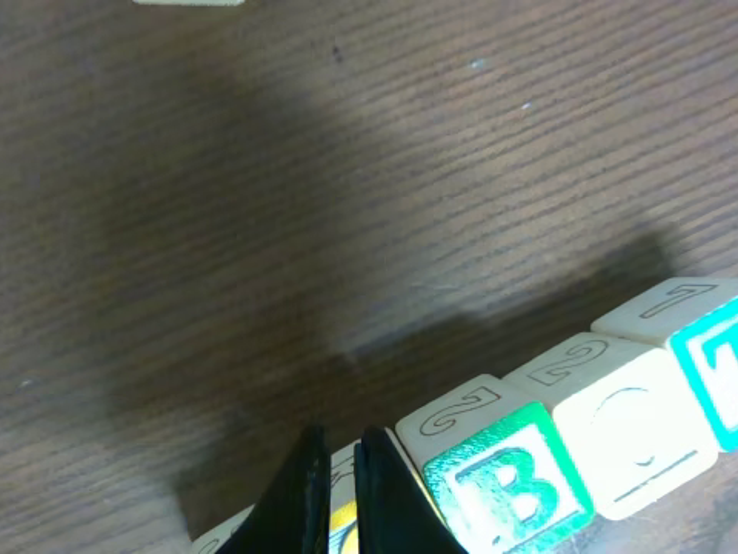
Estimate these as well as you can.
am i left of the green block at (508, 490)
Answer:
Yes.
